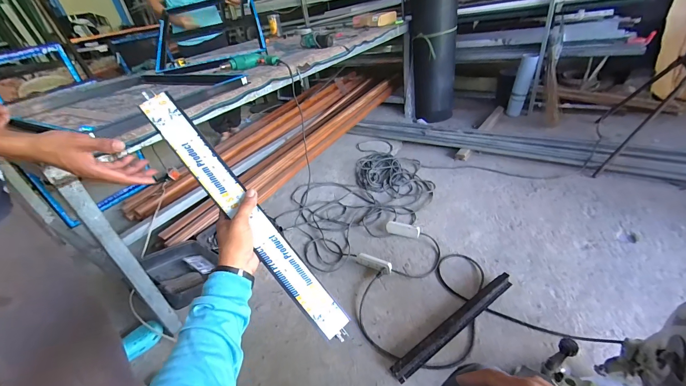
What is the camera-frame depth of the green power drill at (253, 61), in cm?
146.5
